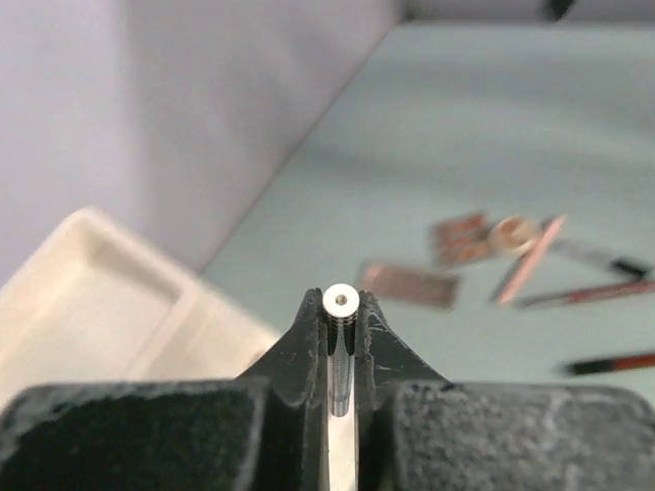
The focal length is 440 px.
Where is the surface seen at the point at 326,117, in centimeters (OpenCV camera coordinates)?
(0.0, -24.0, 82.3)

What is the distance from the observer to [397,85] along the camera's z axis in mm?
784

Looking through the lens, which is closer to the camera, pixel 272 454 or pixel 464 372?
pixel 272 454

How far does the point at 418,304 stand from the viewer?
1.765 feet

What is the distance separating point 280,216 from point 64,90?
33.5 centimetres

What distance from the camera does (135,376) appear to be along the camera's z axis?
1.086 ft

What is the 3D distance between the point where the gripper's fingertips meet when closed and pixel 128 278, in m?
0.326

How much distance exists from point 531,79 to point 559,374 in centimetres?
45.2

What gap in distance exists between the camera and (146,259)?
1.285 feet

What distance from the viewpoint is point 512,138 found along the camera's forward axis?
24.05 inches

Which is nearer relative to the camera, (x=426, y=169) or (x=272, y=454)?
(x=272, y=454)

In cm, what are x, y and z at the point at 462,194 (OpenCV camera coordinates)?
(18.6, -7.0, 59.7)

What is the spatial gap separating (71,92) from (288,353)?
22.28 inches

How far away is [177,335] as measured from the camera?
34.5 centimetres

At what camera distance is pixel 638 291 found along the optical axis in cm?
43.1

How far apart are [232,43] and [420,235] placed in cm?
39.8

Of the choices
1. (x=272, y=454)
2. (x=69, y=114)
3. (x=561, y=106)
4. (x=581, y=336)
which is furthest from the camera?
(x=561, y=106)

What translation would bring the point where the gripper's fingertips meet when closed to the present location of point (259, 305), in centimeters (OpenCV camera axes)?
(-10.5, 6.9, 49.9)

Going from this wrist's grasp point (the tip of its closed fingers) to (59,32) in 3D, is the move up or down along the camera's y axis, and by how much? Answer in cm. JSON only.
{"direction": "up", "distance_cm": 25.8}

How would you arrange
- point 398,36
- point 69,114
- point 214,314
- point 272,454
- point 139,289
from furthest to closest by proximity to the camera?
1. point 398,36
2. point 69,114
3. point 139,289
4. point 214,314
5. point 272,454

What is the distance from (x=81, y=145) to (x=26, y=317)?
22.8cm

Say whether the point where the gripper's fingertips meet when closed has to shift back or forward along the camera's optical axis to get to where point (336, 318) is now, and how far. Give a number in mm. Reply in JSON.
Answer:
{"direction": "back", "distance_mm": 36}

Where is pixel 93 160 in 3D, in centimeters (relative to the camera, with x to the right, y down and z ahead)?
(-29.6, -10.9, 57.1)

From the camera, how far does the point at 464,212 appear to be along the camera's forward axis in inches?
22.86

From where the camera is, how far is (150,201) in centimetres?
64.4

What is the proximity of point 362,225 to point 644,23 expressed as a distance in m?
0.537
